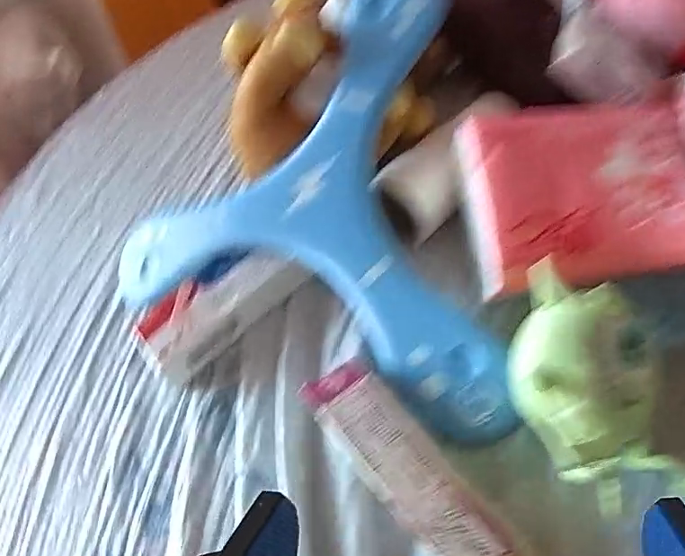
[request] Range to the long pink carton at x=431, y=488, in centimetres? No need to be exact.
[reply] 20 centimetres
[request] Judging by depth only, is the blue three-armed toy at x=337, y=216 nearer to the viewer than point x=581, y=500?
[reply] no
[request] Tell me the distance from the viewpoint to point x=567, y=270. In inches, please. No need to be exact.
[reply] 9 inches
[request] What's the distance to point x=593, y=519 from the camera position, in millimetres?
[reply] 193 millimetres
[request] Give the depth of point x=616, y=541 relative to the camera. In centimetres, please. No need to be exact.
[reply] 18 centimetres
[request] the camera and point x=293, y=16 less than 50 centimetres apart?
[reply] yes
